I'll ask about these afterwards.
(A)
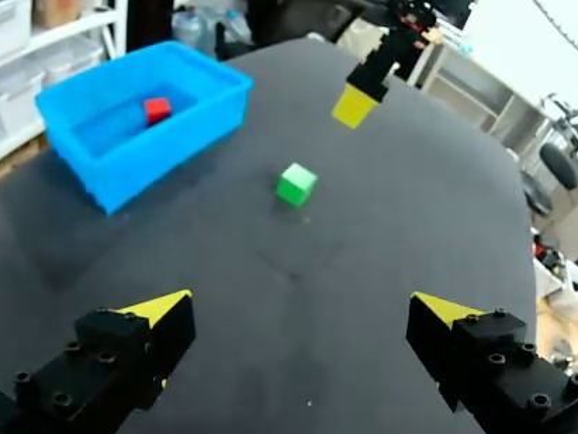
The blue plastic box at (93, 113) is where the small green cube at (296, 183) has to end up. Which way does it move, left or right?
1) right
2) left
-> 2
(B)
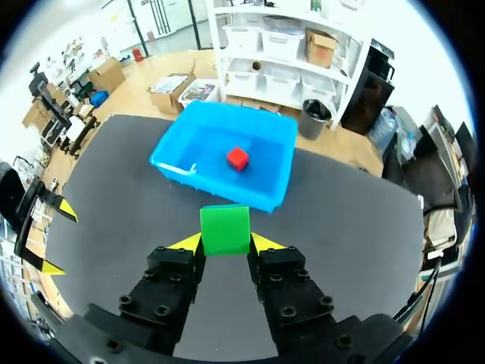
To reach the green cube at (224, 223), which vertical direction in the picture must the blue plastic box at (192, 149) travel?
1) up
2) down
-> 2
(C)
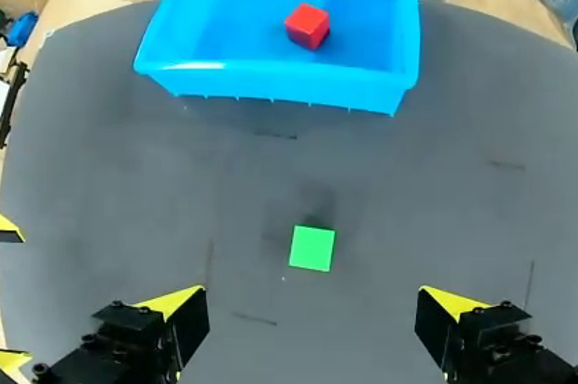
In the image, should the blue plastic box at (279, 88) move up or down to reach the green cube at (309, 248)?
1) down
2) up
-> 1
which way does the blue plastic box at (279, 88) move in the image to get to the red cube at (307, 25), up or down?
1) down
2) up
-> 2
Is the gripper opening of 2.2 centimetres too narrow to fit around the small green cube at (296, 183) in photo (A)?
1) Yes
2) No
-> 1
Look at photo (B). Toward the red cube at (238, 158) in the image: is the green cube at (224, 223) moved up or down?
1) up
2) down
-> 1
